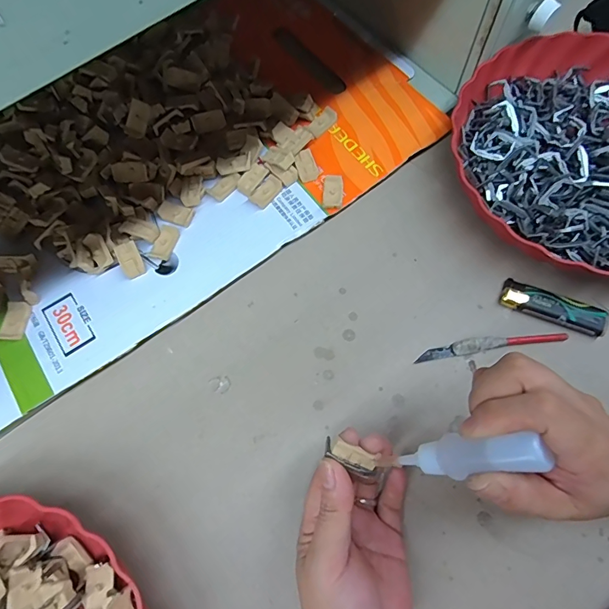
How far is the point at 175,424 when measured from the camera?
1.066 feet

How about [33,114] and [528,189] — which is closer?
[528,189]

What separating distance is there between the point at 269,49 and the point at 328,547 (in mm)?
453

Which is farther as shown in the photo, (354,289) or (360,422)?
(354,289)

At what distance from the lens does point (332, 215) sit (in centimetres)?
36.7

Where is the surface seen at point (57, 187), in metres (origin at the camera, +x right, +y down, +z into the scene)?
(-0.221, -0.105, 0.370)

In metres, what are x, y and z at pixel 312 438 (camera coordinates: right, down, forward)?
(0.006, 0.102, 0.315)

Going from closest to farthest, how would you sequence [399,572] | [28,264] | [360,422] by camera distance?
1. [399,572]
2. [360,422]
3. [28,264]

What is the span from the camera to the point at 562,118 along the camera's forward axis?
0.385m

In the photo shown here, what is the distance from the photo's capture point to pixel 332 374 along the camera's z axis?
333 mm

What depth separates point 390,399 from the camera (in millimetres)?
323

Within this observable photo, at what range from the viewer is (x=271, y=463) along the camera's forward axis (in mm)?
311

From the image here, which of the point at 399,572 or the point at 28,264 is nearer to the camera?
the point at 399,572

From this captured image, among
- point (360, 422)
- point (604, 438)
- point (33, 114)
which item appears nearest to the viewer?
point (604, 438)

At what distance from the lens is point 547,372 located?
0.201m

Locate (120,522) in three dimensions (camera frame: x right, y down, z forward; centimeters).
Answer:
(-13.4, 15.8, 30.1)

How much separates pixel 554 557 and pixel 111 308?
37.2 centimetres

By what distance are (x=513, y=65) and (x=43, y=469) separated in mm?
531

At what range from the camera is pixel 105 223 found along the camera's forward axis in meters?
0.361

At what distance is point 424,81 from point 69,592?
0.515 meters

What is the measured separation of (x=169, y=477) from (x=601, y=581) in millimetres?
303

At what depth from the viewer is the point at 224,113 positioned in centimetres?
39.8

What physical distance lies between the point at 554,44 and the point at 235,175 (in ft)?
1.063
